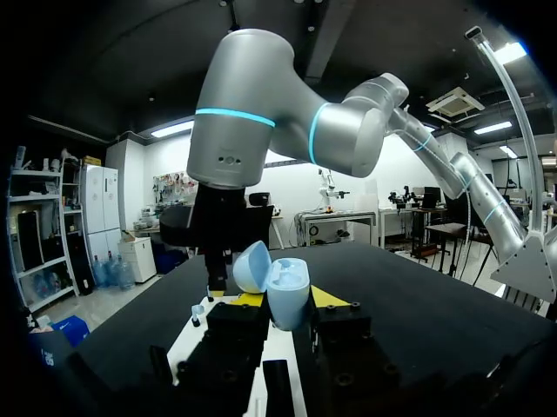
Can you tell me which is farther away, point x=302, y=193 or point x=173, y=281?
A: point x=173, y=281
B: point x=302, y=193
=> B: point x=302, y=193
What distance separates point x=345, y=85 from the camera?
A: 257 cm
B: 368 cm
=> A: 257 cm
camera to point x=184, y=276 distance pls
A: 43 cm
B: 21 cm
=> A: 43 cm
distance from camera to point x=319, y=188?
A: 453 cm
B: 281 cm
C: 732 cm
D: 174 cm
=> B: 281 cm
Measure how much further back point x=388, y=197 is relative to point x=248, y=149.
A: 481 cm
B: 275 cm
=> B: 275 cm
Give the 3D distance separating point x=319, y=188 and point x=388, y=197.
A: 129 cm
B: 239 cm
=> A: 129 cm
